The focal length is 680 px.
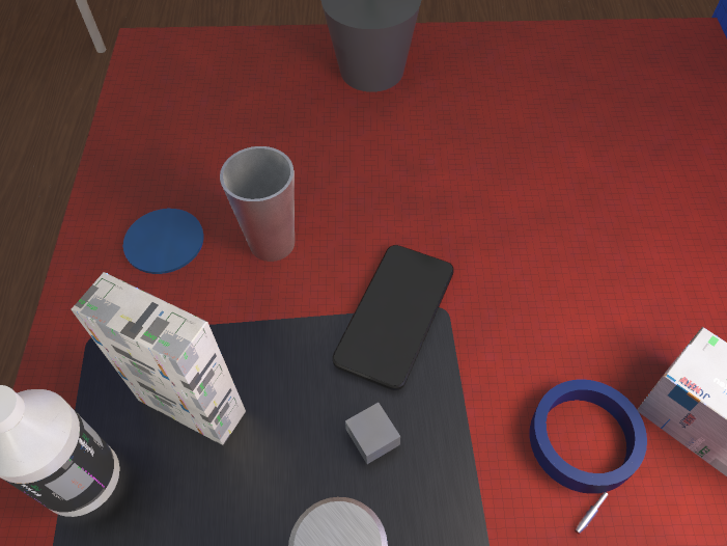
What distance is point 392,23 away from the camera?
77.1cm

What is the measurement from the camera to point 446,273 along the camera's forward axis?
69.8 centimetres

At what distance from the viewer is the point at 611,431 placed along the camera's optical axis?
0.610 meters

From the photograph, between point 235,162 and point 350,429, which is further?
point 235,162

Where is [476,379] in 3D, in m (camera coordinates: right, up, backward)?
(0.107, -0.101, -0.641)

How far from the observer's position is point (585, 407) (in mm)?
623

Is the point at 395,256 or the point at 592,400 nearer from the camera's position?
the point at 592,400

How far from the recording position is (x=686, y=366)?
1.843ft

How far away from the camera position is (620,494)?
0.578 m

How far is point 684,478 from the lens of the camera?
0.585m

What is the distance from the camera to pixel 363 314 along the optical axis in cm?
67.3

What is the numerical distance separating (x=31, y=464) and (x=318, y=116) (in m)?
0.518

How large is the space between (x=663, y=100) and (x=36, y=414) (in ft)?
2.543

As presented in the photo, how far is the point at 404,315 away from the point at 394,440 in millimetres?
134

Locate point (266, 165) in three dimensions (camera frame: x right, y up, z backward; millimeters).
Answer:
(-97, 107, -676)

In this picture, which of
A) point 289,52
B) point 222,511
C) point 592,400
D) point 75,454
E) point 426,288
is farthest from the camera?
point 289,52

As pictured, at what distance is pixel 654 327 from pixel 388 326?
0.867 feet
